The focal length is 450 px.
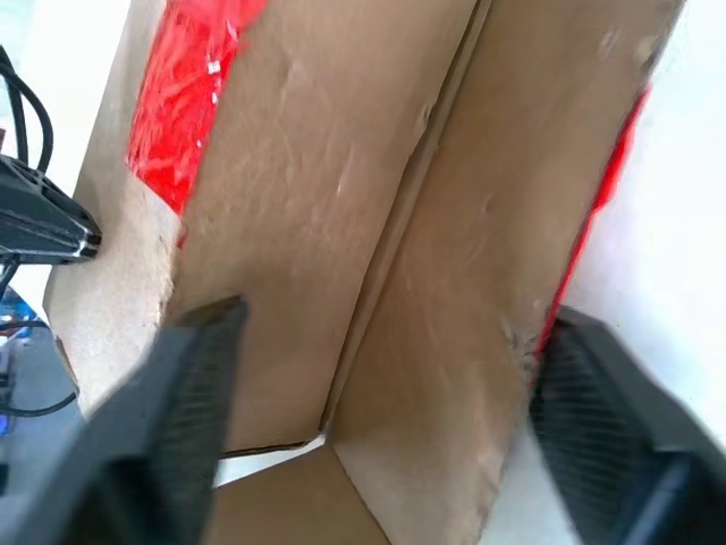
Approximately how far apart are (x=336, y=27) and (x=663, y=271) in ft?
0.254

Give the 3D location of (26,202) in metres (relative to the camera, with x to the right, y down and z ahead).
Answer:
(-0.095, -0.020, 0.128)

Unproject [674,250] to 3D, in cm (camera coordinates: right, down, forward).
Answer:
(6.1, -0.4, 8.5)

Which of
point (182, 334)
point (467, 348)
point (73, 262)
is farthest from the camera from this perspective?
point (73, 262)

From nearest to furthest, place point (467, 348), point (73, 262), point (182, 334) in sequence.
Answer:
point (182, 334) → point (467, 348) → point (73, 262)

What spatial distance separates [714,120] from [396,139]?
0.200ft

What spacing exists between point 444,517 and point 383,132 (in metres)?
0.085

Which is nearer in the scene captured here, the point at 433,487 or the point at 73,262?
the point at 433,487

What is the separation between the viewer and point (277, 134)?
89 mm

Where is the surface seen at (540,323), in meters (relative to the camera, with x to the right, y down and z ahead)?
(0.034, 0.009, 0.081)

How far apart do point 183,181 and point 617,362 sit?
0.083 meters

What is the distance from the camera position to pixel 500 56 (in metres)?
0.096

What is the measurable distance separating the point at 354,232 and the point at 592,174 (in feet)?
0.169

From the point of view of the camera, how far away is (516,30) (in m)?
0.093

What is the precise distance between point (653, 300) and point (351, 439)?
0.079 m

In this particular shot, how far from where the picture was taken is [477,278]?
9.1 centimetres

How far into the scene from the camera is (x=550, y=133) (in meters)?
0.085

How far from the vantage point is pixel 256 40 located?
7.7 cm

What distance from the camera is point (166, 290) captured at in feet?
0.293

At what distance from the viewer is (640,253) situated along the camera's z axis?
0.286ft

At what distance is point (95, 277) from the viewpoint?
13.7 centimetres

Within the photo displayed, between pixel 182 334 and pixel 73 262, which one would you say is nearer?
pixel 182 334
